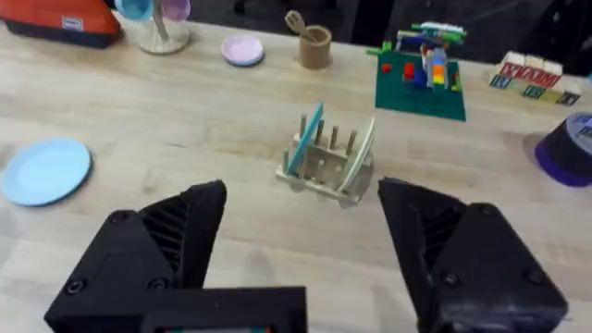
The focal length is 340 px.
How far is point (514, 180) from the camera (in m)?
0.53
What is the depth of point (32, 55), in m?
0.63
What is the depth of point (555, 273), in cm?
45.0
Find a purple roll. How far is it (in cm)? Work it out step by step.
Location: (564, 147)
Opposite edges: (562, 121), (562, 183)
Span in the image = 183 - 121 = 62 px
True span ~ 9.6 cm
Depth = focal length * true span / span in the image = 340 * 9.6 / 62 = 52.6 cm
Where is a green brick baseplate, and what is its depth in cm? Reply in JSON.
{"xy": [421, 83], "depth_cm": 61.3}
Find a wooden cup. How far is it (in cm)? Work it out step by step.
Location: (315, 46)
Opposite edges: (315, 25), (315, 68)
Span in the image = 68 - 25 = 43 px
True span ~ 7.9 cm
Depth = focal length * true span / span in the image = 340 * 7.9 / 43 = 62.5 cm
